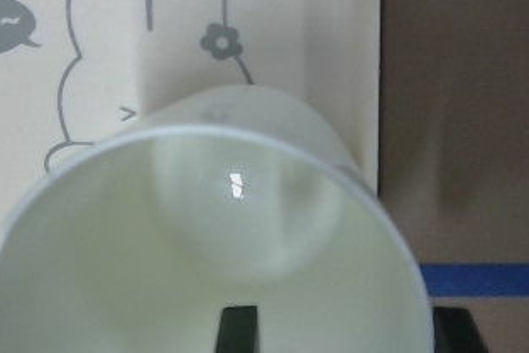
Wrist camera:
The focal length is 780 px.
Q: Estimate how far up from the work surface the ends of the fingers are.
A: 0.058 m
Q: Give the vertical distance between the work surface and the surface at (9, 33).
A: 0.000 m
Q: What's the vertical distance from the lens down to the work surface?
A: 0.204 m
